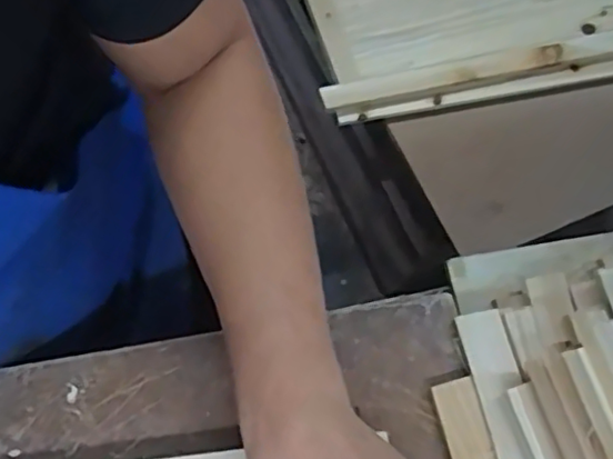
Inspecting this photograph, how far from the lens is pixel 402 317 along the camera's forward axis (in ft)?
1.435

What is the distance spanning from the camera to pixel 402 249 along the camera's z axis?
0.972 m

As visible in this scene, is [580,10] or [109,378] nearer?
[109,378]

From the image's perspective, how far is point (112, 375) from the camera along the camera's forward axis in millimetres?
411

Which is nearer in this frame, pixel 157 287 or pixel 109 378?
pixel 109 378

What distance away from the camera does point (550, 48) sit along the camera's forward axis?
2.668 ft

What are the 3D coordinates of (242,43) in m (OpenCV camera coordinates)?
(-0.036, -0.105, 0.368)

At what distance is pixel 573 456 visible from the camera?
1.253ft

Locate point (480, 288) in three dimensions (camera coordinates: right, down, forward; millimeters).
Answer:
(119, 40, 457)

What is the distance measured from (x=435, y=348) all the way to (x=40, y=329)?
0.851 feet

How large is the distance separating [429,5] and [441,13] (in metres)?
0.020

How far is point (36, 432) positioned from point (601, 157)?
69.1 centimetres

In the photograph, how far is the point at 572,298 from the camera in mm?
436

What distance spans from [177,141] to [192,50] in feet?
0.186

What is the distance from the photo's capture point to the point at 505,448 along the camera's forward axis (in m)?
0.404

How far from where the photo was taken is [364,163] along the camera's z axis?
97.8cm

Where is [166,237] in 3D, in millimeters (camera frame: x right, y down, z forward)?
(-111, 6, 512)

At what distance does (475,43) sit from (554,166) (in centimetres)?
17.6

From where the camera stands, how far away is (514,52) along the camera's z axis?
810mm

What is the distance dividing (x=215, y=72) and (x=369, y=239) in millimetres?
737

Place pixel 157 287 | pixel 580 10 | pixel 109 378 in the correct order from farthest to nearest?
1. pixel 580 10
2. pixel 157 287
3. pixel 109 378

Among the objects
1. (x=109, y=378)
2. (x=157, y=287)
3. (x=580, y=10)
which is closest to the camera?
(x=109, y=378)

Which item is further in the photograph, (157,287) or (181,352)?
(157,287)
